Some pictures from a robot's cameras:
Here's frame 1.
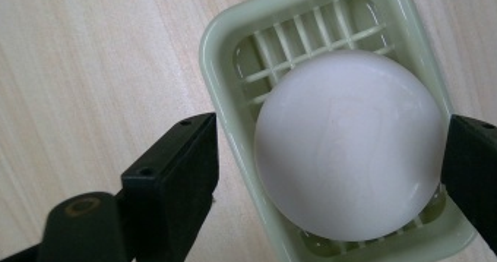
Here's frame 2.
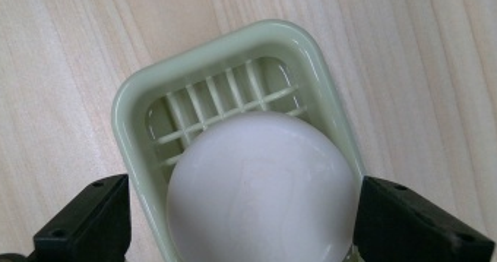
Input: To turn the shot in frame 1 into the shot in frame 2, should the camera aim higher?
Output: yes
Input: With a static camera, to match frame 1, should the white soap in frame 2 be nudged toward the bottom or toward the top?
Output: toward the top
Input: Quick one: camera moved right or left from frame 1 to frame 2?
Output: right
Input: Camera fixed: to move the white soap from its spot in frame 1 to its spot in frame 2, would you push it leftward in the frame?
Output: yes
